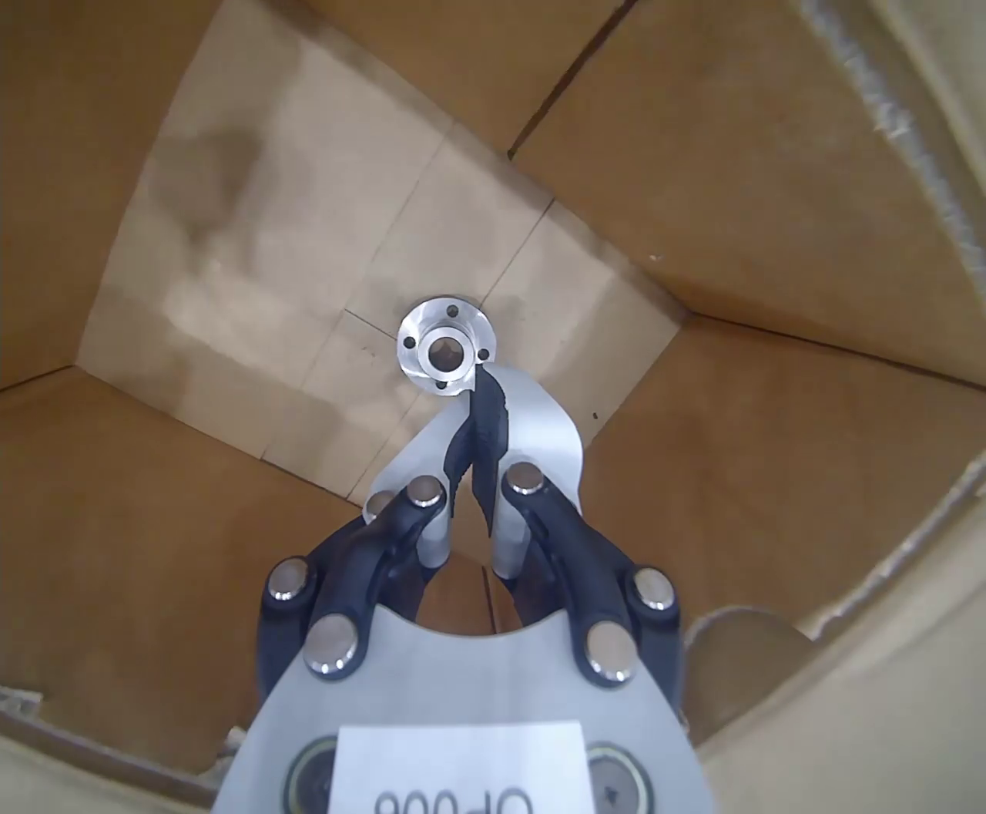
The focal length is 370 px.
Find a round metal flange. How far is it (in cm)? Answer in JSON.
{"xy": [447, 334], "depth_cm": 19.6}
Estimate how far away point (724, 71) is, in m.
0.075
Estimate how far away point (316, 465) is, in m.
0.227
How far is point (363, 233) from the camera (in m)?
0.187
